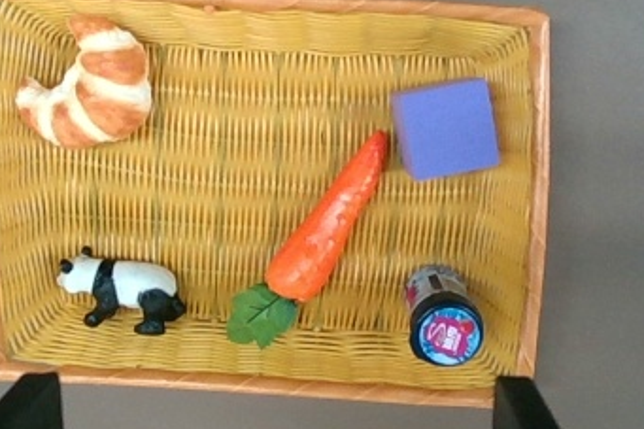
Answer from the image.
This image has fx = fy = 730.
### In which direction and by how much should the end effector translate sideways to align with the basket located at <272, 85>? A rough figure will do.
3 centimeters to the left, roughly.

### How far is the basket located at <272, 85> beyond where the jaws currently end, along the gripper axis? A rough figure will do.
Around 40 centimeters forward.

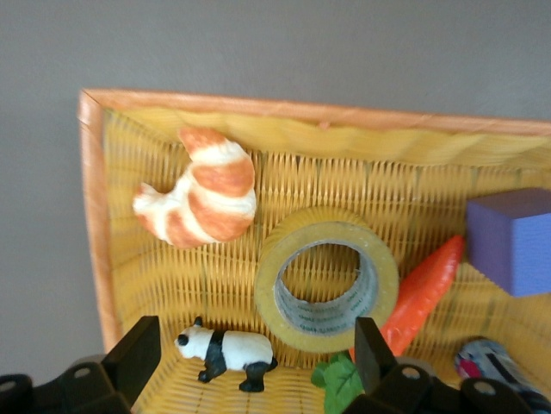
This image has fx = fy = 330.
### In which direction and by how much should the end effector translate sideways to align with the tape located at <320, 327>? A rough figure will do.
5 centimeters to the right, roughly.

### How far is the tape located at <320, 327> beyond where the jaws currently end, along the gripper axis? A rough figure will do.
Around 11 centimeters forward.

